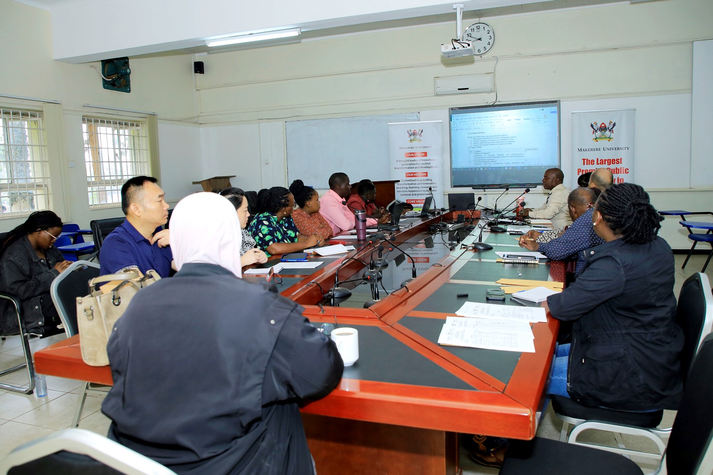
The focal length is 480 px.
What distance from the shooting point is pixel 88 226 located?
6.80 m

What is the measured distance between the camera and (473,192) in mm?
7375

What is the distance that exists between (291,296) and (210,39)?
4.01 meters

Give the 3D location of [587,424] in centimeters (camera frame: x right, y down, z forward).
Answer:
(79, 64, 165)

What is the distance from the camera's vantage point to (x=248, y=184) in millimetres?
8641

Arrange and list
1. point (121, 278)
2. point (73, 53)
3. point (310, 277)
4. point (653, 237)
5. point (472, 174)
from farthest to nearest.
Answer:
point (472, 174)
point (73, 53)
point (310, 277)
point (653, 237)
point (121, 278)

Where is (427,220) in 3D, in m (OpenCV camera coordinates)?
(0.80, -0.19, 5.40)

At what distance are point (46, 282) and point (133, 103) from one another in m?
4.99

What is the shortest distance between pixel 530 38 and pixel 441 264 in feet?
17.6

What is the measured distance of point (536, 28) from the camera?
6852 mm

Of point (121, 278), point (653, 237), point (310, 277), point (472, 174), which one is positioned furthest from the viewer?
point (472, 174)

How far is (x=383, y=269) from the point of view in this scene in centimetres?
303

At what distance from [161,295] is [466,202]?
5635mm

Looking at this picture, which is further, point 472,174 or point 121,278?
point 472,174

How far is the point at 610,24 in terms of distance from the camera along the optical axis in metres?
6.59

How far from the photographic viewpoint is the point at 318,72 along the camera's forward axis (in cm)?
796

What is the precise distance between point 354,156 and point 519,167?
257cm

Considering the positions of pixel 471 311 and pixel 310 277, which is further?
pixel 310 277

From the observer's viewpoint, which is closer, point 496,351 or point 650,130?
point 496,351

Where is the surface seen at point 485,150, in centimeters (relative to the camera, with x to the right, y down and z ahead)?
(194, -131, 725)

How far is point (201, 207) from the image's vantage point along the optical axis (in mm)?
1129

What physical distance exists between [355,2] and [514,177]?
150 inches

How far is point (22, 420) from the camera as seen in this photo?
2703 mm
